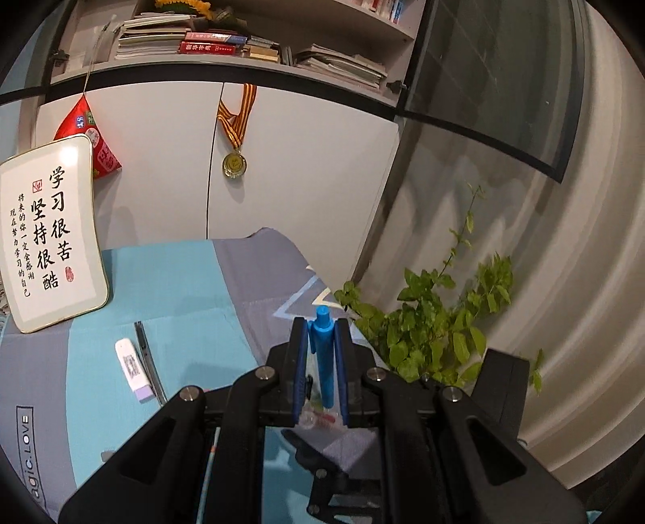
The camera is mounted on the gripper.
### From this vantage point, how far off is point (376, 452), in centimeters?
19.4cm

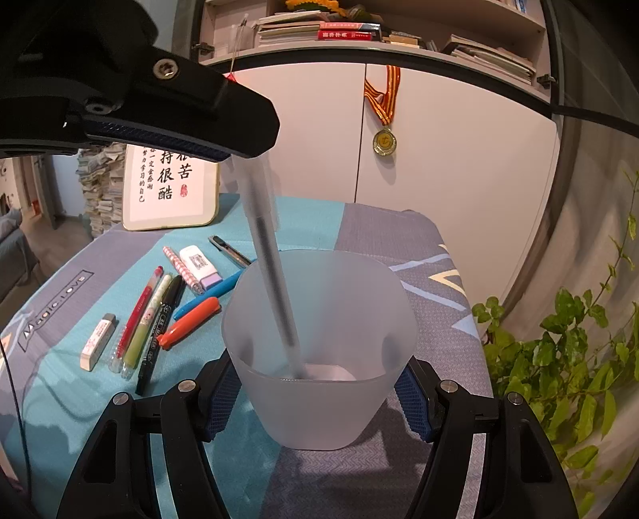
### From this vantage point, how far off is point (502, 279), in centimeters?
58.8cm

